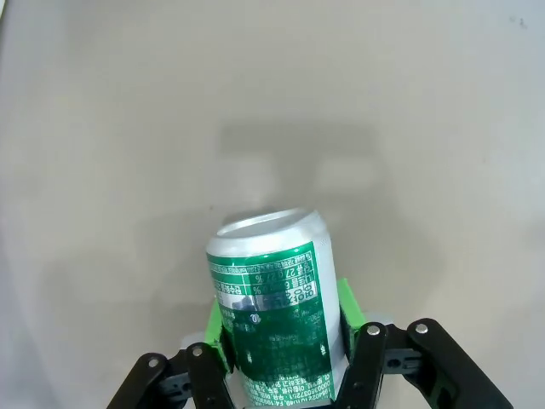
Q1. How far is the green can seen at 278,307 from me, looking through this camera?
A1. 10.5 cm

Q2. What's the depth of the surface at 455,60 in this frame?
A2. 15.2 cm

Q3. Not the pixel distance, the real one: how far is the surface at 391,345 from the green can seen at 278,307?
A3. 4.4 cm

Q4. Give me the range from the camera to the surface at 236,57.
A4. 14.0 cm

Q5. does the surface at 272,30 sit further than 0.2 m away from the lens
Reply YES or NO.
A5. NO

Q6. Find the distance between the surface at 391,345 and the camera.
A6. 9.8 cm

